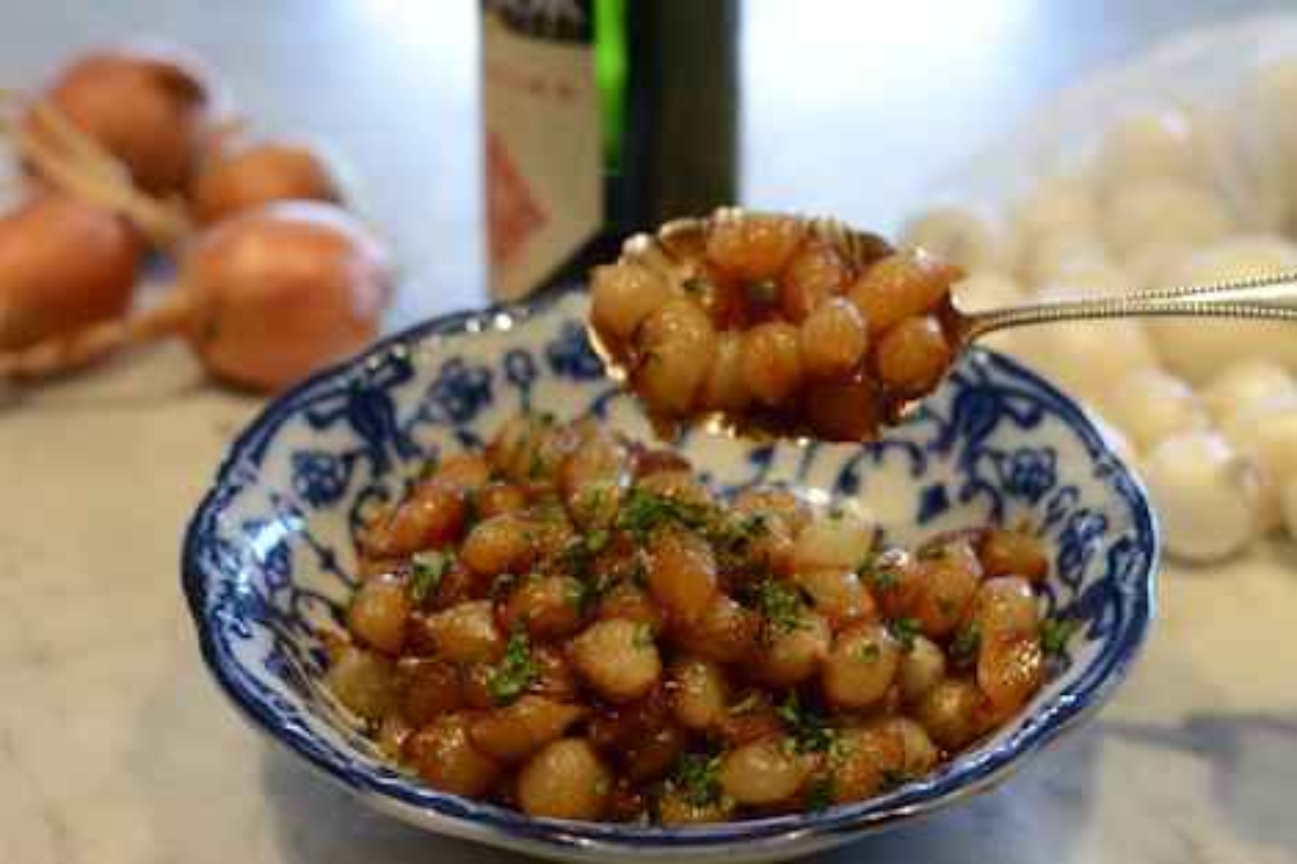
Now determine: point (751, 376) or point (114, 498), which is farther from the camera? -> Point (114, 498)
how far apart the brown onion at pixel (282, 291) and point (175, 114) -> Around 13.0cm
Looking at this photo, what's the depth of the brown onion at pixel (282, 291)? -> Around 77.6cm
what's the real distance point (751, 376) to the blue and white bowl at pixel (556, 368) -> Around 9.0cm
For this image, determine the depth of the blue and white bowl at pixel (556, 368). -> Around 71.8cm
